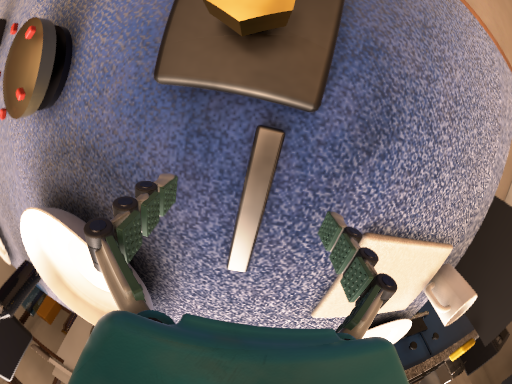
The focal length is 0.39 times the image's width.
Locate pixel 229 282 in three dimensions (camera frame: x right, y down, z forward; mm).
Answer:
(-32, 111, 227)

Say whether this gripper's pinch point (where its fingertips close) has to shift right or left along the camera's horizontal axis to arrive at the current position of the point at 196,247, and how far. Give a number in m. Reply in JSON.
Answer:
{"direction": "left", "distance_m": 0.061}

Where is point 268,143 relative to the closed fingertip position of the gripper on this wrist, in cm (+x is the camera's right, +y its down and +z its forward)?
(1.3, -4.9, 0.3)

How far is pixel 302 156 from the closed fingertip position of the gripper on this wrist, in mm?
61

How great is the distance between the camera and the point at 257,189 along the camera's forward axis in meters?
0.17

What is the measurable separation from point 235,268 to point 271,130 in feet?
0.48

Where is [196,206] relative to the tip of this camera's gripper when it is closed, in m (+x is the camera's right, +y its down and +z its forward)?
(-0.053, 0.003, 0.035)

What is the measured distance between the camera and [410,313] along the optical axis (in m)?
0.30

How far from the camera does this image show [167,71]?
11.6 centimetres

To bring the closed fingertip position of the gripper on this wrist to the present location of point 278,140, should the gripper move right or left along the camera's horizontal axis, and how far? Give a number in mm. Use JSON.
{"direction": "right", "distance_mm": 20}

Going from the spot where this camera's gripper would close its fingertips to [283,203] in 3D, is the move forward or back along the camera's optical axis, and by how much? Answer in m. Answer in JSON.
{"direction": "forward", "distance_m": 0.034}

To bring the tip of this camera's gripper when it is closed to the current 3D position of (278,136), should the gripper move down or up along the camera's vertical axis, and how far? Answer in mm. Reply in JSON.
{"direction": "up", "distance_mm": 54}

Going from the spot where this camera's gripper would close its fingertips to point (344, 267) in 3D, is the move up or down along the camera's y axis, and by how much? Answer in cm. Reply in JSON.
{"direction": "down", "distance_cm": 3.7}

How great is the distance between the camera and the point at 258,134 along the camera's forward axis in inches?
5.91

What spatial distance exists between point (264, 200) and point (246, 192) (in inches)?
0.68

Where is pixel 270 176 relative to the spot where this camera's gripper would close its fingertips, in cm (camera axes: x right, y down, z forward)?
(1.5, -2.4, 1.5)

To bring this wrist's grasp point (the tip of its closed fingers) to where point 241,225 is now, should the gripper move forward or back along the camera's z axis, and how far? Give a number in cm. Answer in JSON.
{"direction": "forward", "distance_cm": 3.4}

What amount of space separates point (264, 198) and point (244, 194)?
0.02m

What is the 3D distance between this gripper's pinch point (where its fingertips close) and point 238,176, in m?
0.04

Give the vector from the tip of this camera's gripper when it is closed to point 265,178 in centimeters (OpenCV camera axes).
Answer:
(1.1, -2.2, 1.5)
